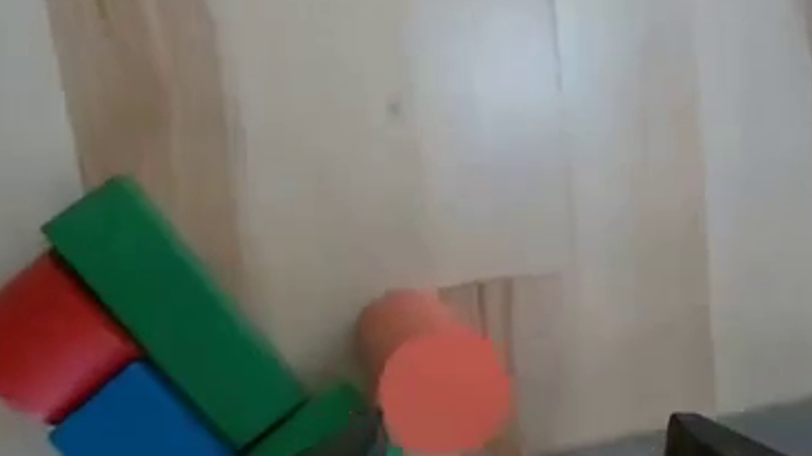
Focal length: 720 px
Which direction, right or left, takes the gripper closer to the red round block @ (43, 345)?
left

Is the gripper on the left-hand side of the green block @ (112, 236)?
nope

In image coordinates, must the green block @ (112, 236) move up or down to reach the red round block @ (43, 345)?
down

